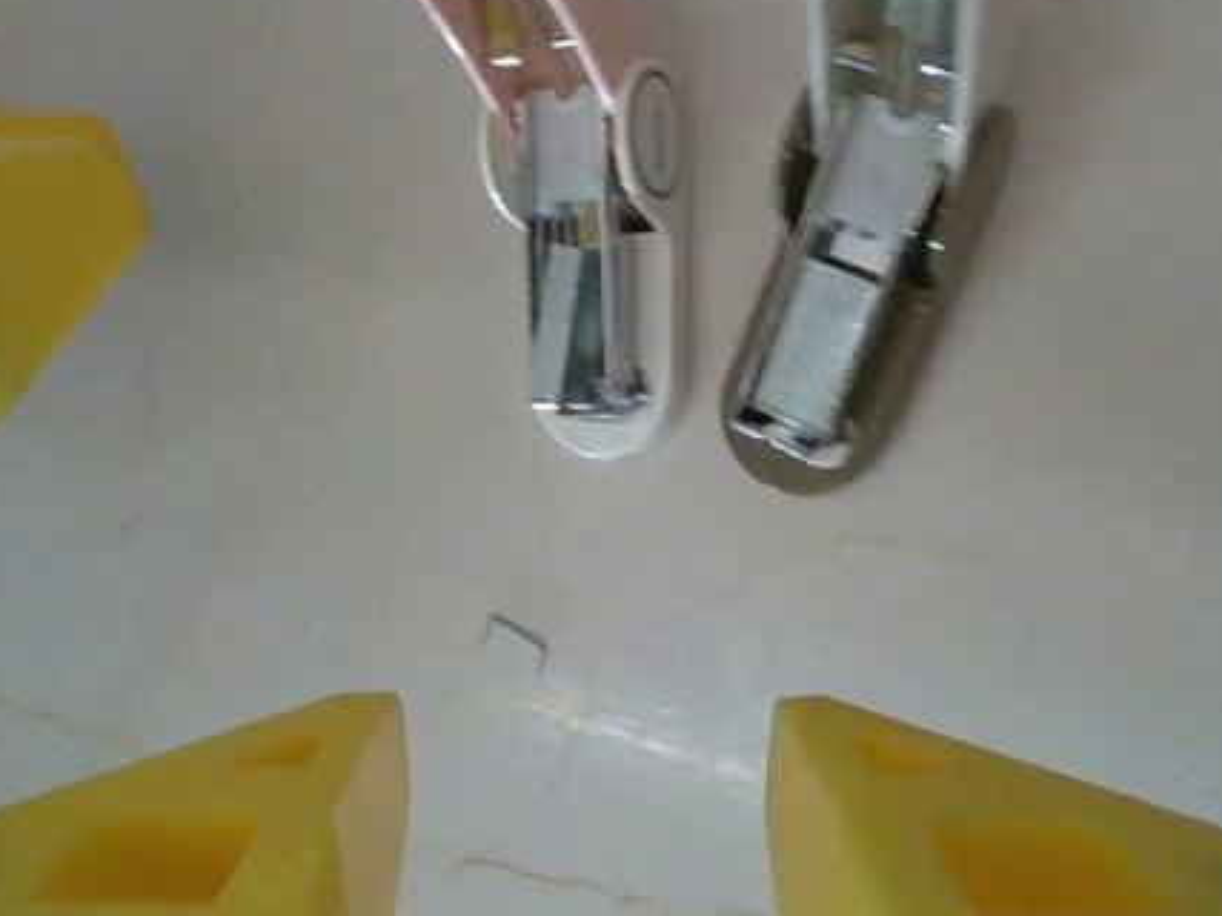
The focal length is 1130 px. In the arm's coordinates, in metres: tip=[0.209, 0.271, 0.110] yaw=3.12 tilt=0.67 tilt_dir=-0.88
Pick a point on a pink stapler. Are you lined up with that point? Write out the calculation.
Pink stapler: pixel (559, 261)
Where the gripper would land if lowered vertically: (865, 570)
Gap right in the picture ≈ -0.045 m
Gap up in the picture ≈ 0.050 m
Picture right, in the arm's axes = (cos(yaw), sin(yaw)) = (cos(3.12), sin(3.12)) = (-1.000, 0.022)
Picture up, in the arm's axes = (-sin(yaw), cos(yaw)) = (-0.022, -1.000)
Move = gap right × picture right + gap up × picture up = -0.045 × (-1.000, 0.022) + 0.050 × (-0.022, -1.000) = (0.044, -0.051) m
Goal = tip + move = (0.209, 0.271) + (0.044, -0.051) = (0.253, 0.220) m
Length of the move = √(0.044² + (-0.051)²) = 0.067 m
Lined up (within 0.02 m)? 0.067 ≥ 0.02, so no
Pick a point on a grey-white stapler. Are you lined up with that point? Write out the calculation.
Grey-white stapler: pixel (871, 176)
Where the gripper would land if lowered vertically: (865, 570)
Gap right in the picture ≈ 0.007 m
Gap up in the picture ≈ 0.060 m
Picture right, in the arm's axes = (cos(yaw), sin(yaw)) = (cos(3.12), sin(3.12)) = (-1.000, 0.022)
Picture up, in the arm's axes = (-sin(yaw), cos(yaw)) = (-0.022, -1.000)
Move = gap right × picture right + gap up × picture up = 0.007 × (-1.000, 0.022) + 0.060 × (-0.022, -1.000) = (-0.008, -0.060) m
Goal = tip + move = (0.209, 0.271) + (-0.008, -0.060) = (0.201, 0.211) m
Length of the move = √((-0.008)² + (-0.060)²) = 0.061 m
Lined up (within 0.02 m)? 0.061 ≥ 0.02, so no
